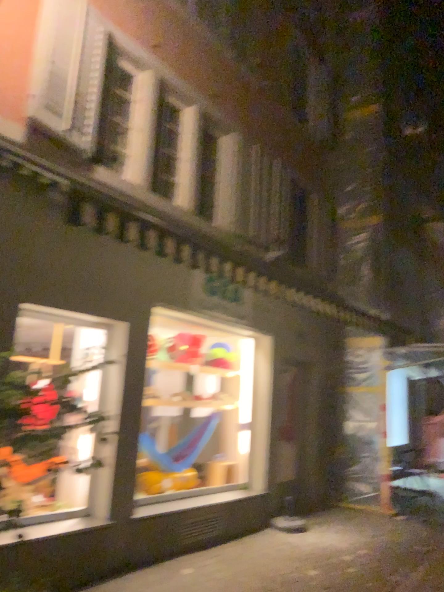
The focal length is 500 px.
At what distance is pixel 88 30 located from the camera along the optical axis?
13.5ft

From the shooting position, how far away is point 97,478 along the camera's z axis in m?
4.22

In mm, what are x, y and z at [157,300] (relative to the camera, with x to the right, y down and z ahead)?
(-617, 107, 4805)

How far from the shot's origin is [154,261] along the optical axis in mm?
4727

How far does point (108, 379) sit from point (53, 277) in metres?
1.06

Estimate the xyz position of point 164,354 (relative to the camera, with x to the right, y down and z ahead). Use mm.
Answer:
(-554, 626, 4844)

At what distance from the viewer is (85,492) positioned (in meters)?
4.23

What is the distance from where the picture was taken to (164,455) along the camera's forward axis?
478cm

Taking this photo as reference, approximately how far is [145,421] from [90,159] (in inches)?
95.4

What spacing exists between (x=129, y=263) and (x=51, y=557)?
8.10 feet

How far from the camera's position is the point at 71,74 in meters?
4.12

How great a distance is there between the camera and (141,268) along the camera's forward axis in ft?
15.3

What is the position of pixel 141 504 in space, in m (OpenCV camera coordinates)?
(-0.72, 1.93, 4.47)

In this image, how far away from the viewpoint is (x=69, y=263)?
4254mm

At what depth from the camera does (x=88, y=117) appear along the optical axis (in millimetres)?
4203

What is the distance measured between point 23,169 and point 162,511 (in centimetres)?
323

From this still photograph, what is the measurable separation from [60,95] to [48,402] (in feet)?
8.93
